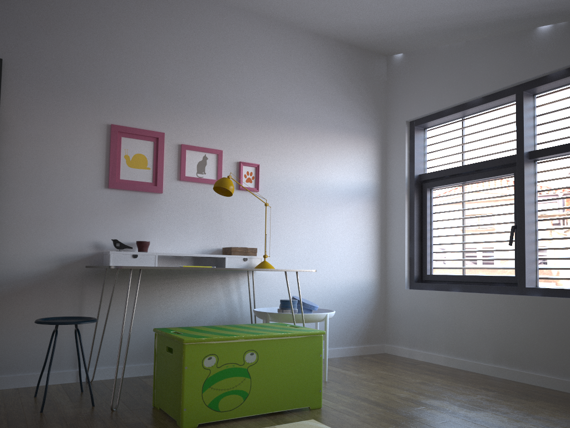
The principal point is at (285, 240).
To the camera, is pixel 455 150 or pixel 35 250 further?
pixel 455 150

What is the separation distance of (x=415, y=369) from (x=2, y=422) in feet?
9.08

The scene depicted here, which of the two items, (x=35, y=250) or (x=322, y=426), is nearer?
(x=322, y=426)

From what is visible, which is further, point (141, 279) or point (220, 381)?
point (141, 279)

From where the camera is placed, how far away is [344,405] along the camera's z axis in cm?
274

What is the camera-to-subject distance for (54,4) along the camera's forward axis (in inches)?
127

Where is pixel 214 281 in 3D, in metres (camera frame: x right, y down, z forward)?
(-0.54, 0.30, 3.73)

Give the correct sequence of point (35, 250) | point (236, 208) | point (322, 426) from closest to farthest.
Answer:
point (322, 426) < point (35, 250) < point (236, 208)

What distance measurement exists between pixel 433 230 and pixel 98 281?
9.24ft

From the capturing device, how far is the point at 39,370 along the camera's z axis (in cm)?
309

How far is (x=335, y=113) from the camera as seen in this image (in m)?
4.40

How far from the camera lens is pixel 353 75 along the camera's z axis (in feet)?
14.9

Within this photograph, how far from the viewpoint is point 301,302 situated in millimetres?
3541

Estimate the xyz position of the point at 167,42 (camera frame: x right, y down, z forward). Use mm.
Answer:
(-860, -1456, 3618)

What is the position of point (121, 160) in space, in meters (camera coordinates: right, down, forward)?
(-1.13, -0.55, 3.40)

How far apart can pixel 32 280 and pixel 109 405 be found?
1.00m

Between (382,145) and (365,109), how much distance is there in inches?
14.8

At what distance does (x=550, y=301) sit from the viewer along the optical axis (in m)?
3.28

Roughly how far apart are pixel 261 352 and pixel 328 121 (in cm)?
252

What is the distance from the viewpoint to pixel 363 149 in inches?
179

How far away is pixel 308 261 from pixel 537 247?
1750 millimetres

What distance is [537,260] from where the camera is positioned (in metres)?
3.55

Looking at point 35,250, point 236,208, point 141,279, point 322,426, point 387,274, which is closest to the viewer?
point 322,426
